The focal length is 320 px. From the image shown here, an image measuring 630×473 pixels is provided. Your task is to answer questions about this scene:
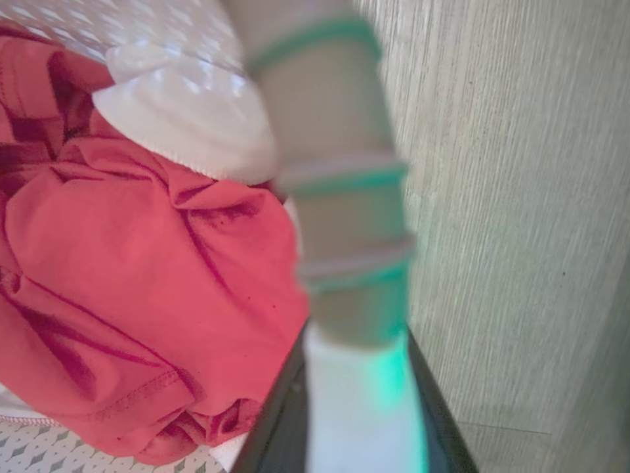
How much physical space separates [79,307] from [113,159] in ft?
0.218

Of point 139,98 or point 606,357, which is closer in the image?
point 139,98

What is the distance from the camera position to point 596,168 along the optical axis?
0.548 feet

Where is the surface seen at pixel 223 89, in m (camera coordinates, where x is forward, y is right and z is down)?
(0.135, -0.037, -0.060)

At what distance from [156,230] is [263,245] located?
4.5 centimetres

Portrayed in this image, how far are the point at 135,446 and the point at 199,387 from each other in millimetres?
46

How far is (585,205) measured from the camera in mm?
173

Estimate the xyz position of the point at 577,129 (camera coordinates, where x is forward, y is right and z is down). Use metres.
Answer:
(0.166, 0.149, -0.061)

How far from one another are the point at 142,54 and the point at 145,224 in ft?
0.226

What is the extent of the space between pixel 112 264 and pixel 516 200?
213 millimetres

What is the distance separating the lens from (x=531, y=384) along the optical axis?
0.213m

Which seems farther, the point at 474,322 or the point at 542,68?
the point at 474,322

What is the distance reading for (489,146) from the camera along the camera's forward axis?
0.180 m

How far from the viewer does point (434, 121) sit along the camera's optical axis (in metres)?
0.186

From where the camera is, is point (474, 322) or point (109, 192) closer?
point (109, 192)

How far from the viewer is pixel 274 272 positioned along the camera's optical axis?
146 mm

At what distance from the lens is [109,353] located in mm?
153

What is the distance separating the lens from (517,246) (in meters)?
0.189

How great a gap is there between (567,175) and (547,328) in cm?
10.2

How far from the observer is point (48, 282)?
0.149 metres

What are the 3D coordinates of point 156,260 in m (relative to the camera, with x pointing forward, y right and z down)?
(0.146, -0.067, 0.010)
